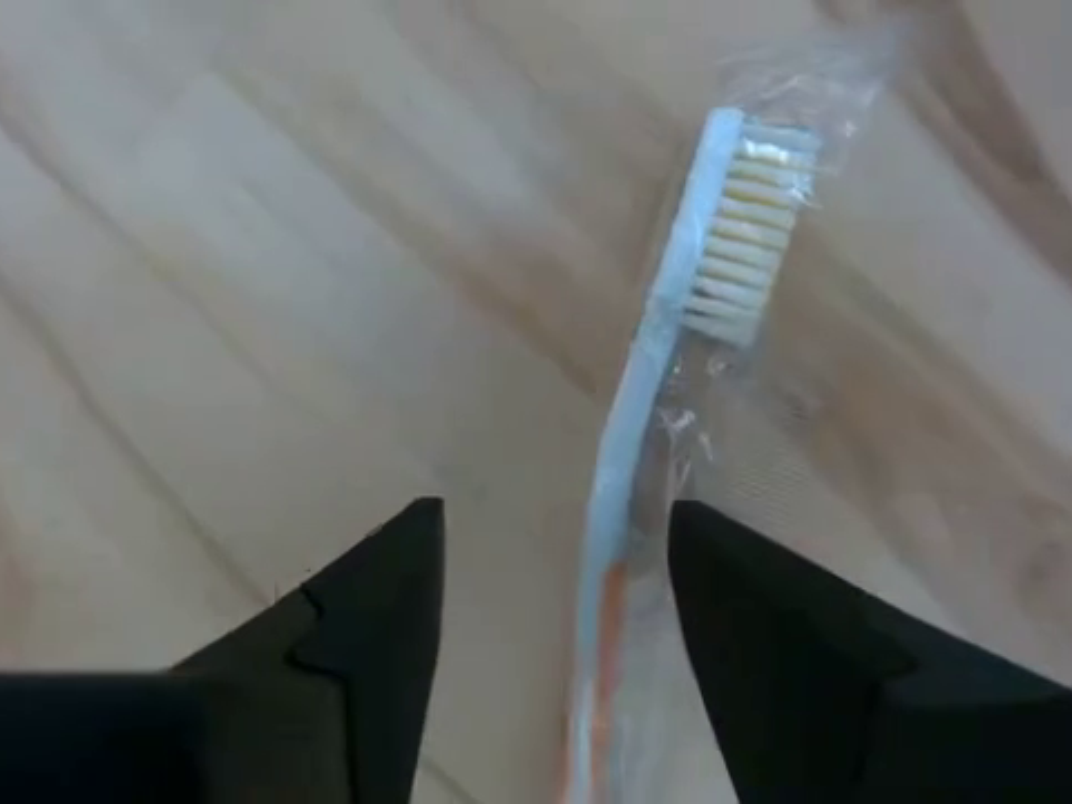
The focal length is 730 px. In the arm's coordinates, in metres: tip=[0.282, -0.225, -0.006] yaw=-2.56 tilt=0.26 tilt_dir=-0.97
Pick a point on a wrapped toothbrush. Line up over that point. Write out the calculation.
Wrapped toothbrush: at (666, 383)
Spot straight below the gripper: (556, 518)
Error right in the image ≈ 0.017 m
Error up in the image ≈ 0.021 m
Image right, in the arm's axes = (cos(yaw), sin(yaw)) = (cos(-2.56), sin(-2.56)) = (-0.836, -0.549)
Image up, in the arm's axes = (-sin(yaw), cos(yaw)) = (0.549, -0.836)
Move = error right · image right + error up · image up = 0.017 · (-0.836, -0.549) + 0.021 · (0.549, -0.836) = (-0.003, -0.027) m
New position = tip + move = (0.282, -0.225) + (-0.003, -0.027) = (0.279, -0.252) m
Distance to move = √((-0.003)² + (-0.027)²) = 0.027 m
Already lined up (within 0.02 m)? 0.027 ≥ 0.02, so no
